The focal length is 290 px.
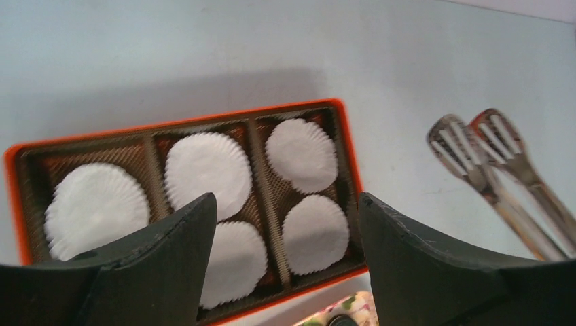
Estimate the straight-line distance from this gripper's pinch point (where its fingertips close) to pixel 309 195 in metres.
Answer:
0.205

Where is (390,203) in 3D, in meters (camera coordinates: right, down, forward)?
(0.140, 0.055, 0.405)

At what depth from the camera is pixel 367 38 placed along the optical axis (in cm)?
41.6

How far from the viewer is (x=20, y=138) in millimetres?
286

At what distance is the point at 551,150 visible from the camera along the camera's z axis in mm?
512

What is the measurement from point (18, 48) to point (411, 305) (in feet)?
1.324

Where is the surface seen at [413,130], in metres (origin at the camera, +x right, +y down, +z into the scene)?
(0.181, -0.050, 0.427)

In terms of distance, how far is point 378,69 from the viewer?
1.370 feet

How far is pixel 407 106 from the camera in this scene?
0.428 meters

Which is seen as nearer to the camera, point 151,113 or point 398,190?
point 151,113

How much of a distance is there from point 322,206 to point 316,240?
4.3 cm

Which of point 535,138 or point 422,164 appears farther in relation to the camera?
point 535,138

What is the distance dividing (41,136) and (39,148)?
0.051 metres

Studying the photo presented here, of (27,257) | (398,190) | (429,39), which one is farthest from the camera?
(429,39)

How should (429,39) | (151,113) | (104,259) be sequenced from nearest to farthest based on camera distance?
(104,259) < (151,113) < (429,39)

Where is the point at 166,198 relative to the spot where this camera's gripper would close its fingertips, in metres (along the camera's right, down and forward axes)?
(-0.120, 0.016, 0.138)

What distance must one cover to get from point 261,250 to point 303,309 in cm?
9.8

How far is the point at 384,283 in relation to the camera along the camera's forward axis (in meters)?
0.108

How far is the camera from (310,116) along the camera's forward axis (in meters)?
0.355

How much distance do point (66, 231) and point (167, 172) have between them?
0.109 m

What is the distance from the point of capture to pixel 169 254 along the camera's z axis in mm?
92

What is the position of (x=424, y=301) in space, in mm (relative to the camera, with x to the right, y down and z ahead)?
(35, 36, 76)

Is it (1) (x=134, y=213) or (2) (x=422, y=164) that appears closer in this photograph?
(1) (x=134, y=213)

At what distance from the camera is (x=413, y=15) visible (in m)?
0.445

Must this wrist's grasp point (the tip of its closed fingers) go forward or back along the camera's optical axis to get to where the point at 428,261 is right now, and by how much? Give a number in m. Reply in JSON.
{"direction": "back", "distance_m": 0.076}

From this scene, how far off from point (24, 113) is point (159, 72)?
135 mm

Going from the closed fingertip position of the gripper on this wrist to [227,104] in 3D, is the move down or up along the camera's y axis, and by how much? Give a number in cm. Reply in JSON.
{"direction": "up", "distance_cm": 8.9}
